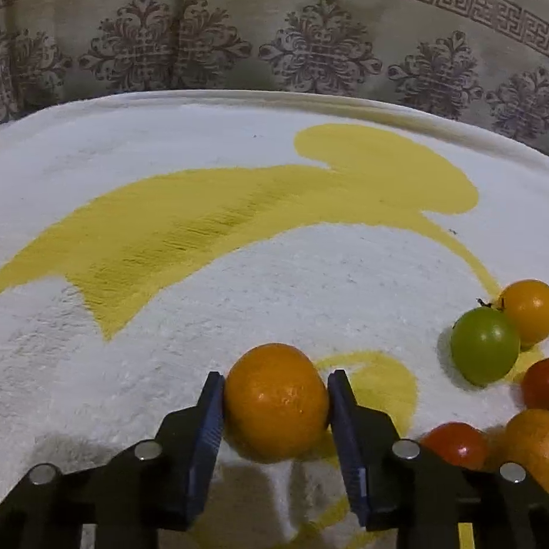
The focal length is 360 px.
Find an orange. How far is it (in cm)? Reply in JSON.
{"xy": [277, 401], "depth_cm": 10.2}
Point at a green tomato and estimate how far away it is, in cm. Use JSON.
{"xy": [483, 345], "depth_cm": 13.4}
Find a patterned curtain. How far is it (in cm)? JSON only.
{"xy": [221, 37], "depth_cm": 30.3}
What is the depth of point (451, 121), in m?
0.32
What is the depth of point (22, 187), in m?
0.19
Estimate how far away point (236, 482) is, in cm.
11.1
